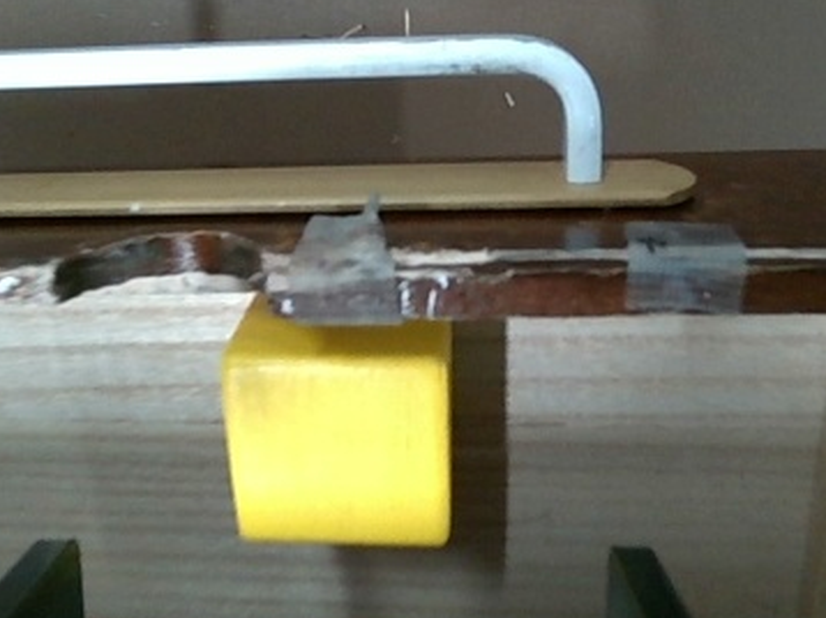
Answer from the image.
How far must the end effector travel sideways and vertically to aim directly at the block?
For a straight-on approach to the block, shift the end effector 4 millimeters left and 15 millimeters up.

